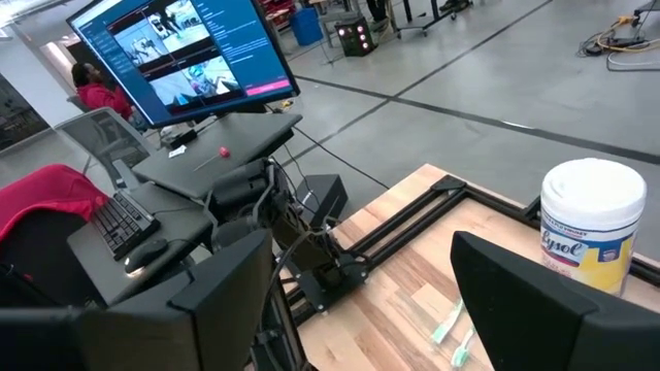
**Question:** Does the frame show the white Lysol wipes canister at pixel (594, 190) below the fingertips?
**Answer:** no

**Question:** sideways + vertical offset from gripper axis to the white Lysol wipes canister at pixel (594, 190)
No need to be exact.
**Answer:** right 314 mm; down 92 mm

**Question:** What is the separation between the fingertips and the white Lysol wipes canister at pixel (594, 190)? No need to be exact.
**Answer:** 436 mm

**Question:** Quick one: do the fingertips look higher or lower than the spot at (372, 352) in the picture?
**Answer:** higher

